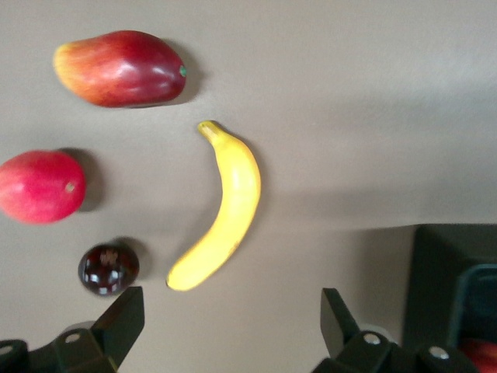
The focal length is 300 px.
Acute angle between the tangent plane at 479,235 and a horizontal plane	87°
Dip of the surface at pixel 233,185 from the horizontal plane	10°
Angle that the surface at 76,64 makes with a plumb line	74°
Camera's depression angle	75°
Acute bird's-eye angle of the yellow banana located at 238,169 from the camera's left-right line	77°
